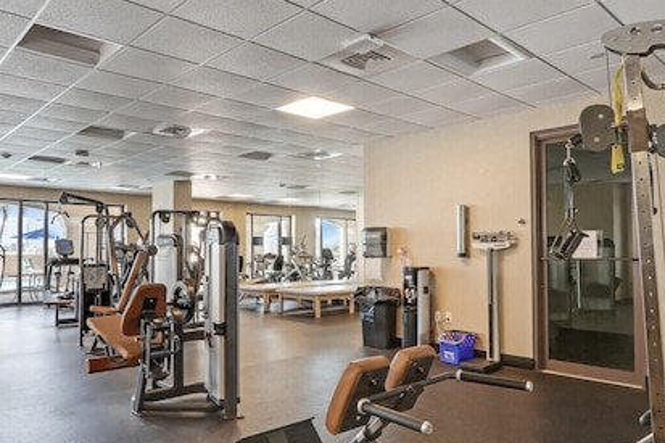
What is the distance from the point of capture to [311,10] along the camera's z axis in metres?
3.40

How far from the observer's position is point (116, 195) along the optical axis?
13054 mm

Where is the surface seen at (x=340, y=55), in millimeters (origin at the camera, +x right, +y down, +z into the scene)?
(52, -1328, 4225)

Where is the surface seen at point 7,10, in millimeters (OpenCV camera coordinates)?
(-2116, -1367, 3264)

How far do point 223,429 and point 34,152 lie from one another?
618 centimetres

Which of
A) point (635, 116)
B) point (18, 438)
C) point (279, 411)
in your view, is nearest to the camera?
point (635, 116)

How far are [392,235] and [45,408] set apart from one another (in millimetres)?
4576

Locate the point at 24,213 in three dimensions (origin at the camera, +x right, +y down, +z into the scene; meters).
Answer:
(-7.26, -0.19, 11.74)

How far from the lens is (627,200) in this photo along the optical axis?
5520mm

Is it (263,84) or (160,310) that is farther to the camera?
(263,84)

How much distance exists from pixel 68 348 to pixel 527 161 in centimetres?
600

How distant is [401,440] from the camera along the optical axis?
348 centimetres

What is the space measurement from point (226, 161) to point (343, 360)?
4347mm

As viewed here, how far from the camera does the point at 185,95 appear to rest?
5154 mm

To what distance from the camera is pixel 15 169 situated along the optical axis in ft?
30.5

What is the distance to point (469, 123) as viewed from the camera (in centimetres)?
635

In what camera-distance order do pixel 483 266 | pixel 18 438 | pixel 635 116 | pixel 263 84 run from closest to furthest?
1. pixel 635 116
2. pixel 18 438
3. pixel 263 84
4. pixel 483 266

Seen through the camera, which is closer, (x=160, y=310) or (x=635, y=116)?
(x=635, y=116)

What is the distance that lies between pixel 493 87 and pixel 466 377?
3993mm

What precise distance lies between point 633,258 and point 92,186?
10731 mm

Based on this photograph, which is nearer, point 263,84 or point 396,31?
point 396,31

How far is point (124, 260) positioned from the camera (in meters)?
7.06

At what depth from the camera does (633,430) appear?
3.84 meters
